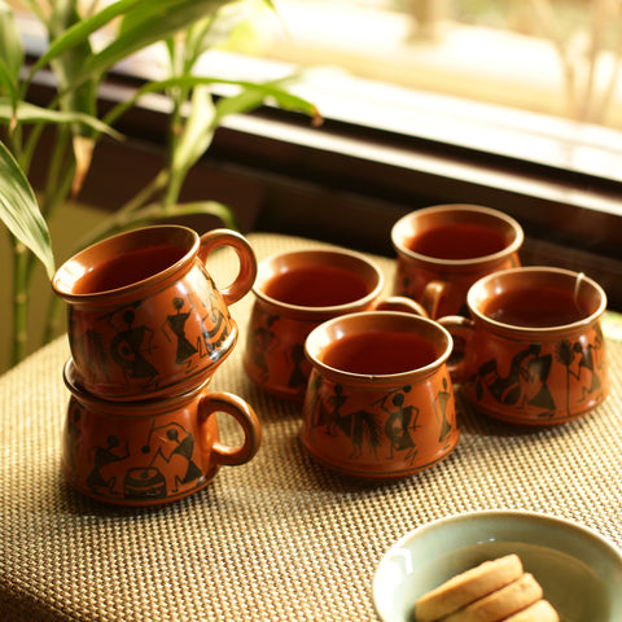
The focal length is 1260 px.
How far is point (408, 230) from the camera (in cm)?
75.6
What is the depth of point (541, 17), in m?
0.943
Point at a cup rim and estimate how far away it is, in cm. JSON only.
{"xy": [121, 242], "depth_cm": 64.4}
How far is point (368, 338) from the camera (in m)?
0.660
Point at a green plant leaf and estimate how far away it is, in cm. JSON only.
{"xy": [224, 104], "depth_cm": 84.1}
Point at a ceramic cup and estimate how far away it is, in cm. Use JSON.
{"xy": [150, 309], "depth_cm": 59.4}
